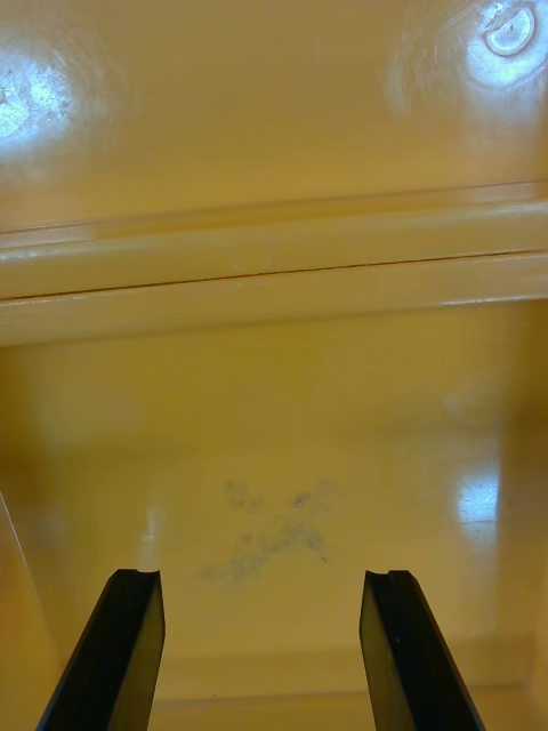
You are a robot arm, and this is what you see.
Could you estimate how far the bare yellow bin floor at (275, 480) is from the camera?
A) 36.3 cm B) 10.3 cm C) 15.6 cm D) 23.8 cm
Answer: D)
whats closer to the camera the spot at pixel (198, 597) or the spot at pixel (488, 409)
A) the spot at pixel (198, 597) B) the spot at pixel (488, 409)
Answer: B)
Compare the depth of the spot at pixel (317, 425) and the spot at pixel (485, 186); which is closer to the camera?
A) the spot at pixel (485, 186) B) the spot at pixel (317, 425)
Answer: A)
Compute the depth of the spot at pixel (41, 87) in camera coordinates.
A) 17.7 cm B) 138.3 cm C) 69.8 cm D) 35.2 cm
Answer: A)
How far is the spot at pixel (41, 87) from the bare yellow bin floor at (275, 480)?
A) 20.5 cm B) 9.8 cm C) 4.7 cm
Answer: A)
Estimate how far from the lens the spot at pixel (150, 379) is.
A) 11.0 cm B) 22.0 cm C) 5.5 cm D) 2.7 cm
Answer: B)
